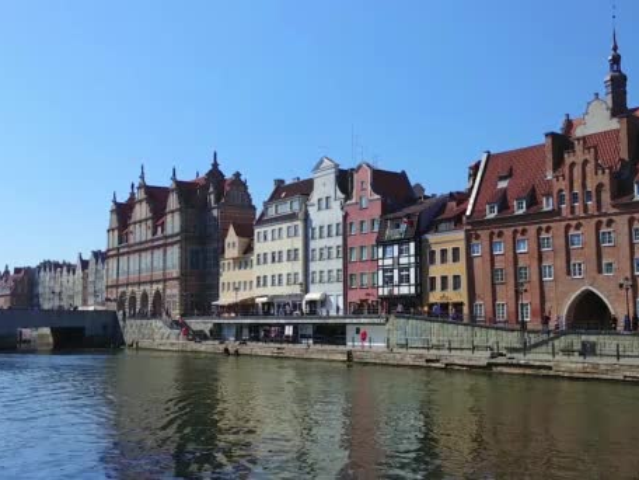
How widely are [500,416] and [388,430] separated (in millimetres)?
5912

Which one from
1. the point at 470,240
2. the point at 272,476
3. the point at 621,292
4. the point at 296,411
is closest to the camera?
the point at 272,476

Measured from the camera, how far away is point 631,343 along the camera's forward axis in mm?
53859

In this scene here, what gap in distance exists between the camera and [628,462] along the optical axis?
991 inches

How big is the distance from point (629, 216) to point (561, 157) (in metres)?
10.7

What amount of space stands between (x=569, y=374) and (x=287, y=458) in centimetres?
2950

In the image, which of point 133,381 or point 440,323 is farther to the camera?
point 440,323

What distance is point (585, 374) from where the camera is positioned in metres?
49.9

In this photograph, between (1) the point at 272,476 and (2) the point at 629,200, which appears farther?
(2) the point at 629,200

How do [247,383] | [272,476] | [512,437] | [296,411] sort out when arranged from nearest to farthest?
[272,476]
[512,437]
[296,411]
[247,383]

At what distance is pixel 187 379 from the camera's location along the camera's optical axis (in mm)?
56176

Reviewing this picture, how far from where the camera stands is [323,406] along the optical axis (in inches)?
1563

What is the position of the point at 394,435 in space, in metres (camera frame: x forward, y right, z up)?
(30.67, 2.83, -7.39)

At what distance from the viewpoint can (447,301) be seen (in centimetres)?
7551

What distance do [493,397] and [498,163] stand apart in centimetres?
3986

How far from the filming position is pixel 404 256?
262 feet

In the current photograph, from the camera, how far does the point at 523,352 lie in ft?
189

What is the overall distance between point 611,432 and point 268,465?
13554mm

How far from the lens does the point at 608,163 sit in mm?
65747

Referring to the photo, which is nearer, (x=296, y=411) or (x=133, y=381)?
(x=296, y=411)

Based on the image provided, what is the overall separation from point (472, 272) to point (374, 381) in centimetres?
2416

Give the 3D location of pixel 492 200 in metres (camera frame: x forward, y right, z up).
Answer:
(73.50, 15.65, 3.61)

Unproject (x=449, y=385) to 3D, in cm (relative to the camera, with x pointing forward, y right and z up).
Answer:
(4853, 775, -867)
